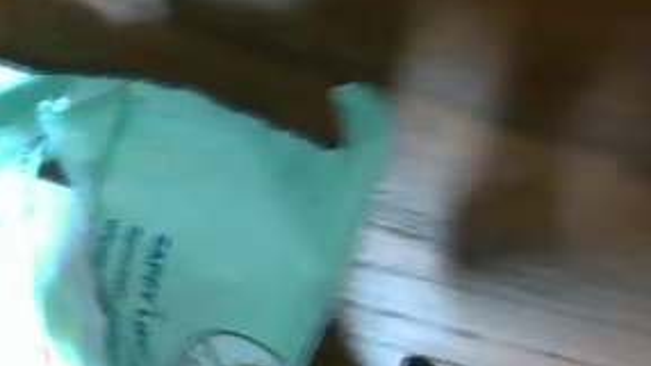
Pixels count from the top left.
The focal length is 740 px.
Q1. Let me know the depth of the spot at pixel (481,333). Answer in a sentence.
A1. The spot at pixel (481,333) lies at roughly 0.116 metres from the camera.

Q2. what depth is the spot at pixel (338,76) at
Answer in a sentence.
A2. The scene depth at the spot at pixel (338,76) is 0.103 metres.

Q3. What's the depth to the spot at pixel (335,214)? Answer in a sentence.
A3. The distance between the lens and the spot at pixel (335,214) is 0.100 metres.

